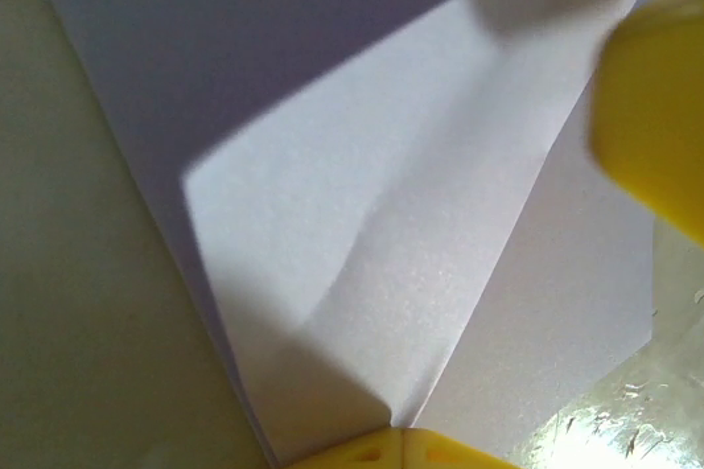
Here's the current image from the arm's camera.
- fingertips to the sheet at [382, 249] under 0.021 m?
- No
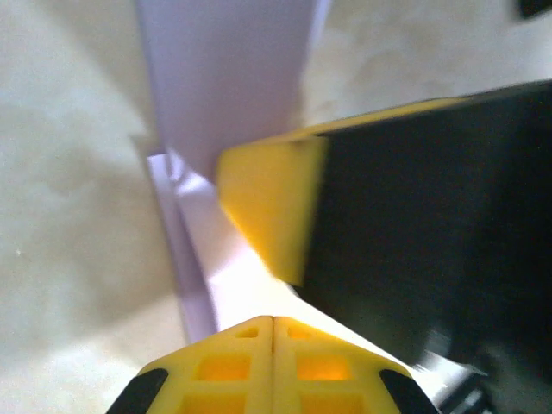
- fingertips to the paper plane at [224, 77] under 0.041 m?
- No
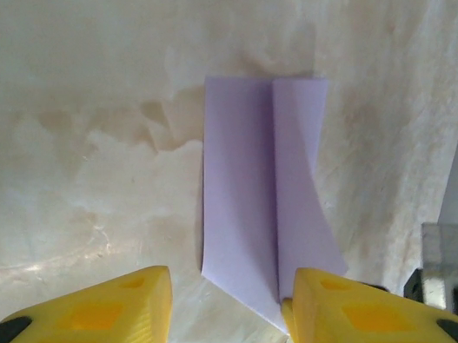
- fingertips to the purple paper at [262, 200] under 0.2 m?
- Yes
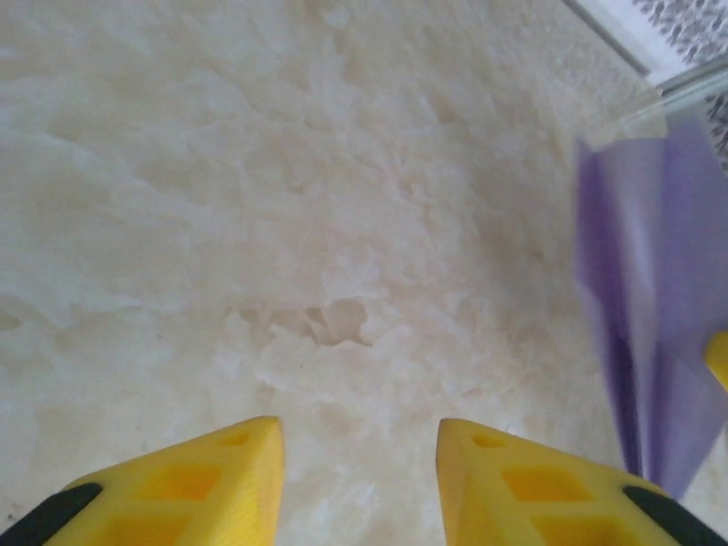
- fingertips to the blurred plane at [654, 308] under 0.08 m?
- No
